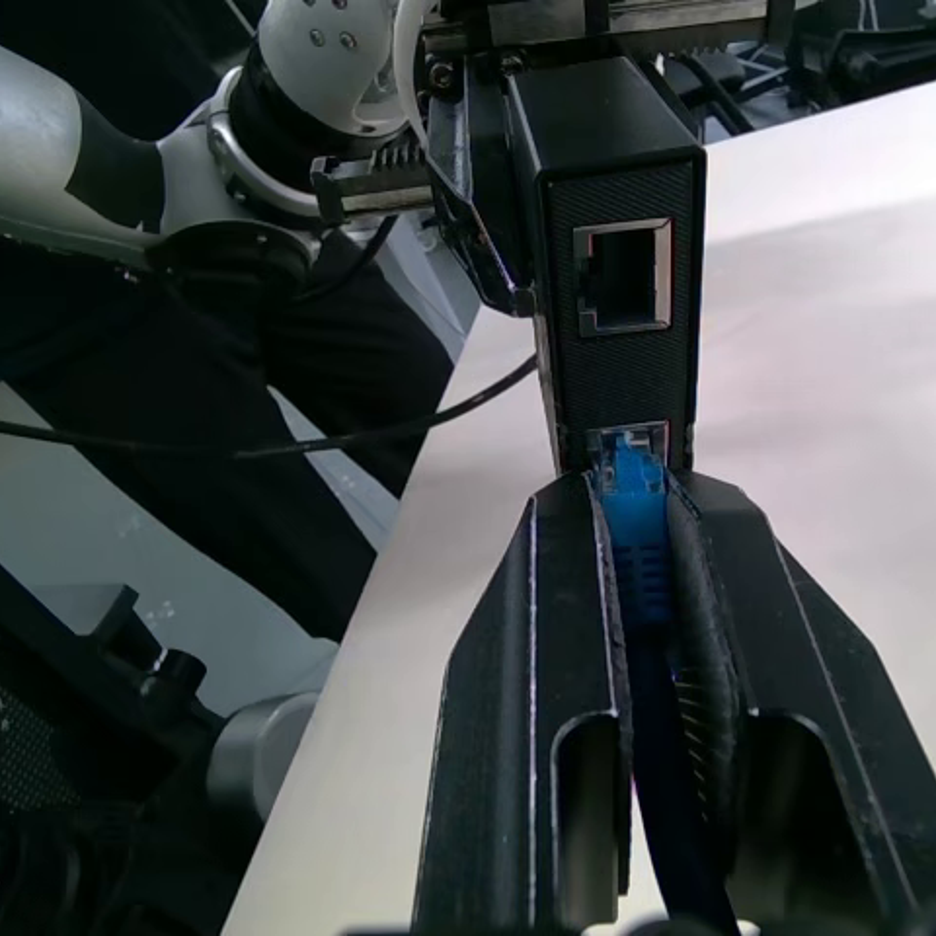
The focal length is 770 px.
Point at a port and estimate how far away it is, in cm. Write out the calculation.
Location: (624, 262)
Endpoints: (575, 280), (671, 274)
Span in pixels = sqrt((671 - 575)**2 + (280 - 274)**2) = 96 px
Physical span ~ 1.2 cm
Distance = focal length * physical span / span in pixels = 770 * 1.2 / 96 = 9.6 cm
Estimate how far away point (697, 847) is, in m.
0.067
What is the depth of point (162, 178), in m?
0.300
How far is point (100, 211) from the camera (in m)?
0.286
